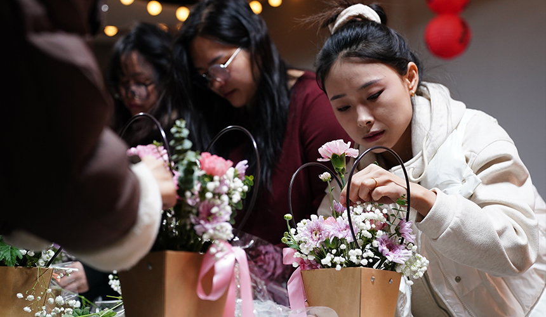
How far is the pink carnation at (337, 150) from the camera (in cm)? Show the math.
Endpoints: (317, 159), (358, 154)
True size: about 9.1 cm
Size in the image = sqrt((358 - 317)^2 + (159 - 154)^2) = 41 px
Focal length: about 480 px
Distance = focal length * true size / size in the image = 480 * 9.1 / 41 = 106.5 cm
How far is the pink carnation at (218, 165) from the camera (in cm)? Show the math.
Endpoints: (200, 154), (232, 166)
True size: about 6.0 cm
Size in the image = sqrt((232 - 200)^2 + (166 - 154)^2) = 34 px
Distance = focal length * true size / size in the image = 480 * 6.0 / 34 = 84.7 cm
